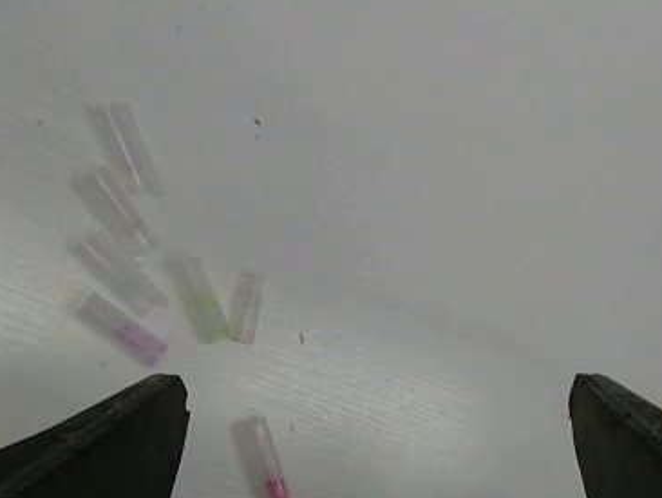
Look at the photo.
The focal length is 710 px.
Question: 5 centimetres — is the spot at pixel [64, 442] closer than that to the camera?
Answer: Nope.

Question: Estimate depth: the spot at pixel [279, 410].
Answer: Around 34 centimetres.

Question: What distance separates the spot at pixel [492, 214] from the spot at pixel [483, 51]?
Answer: Around 10 centimetres.

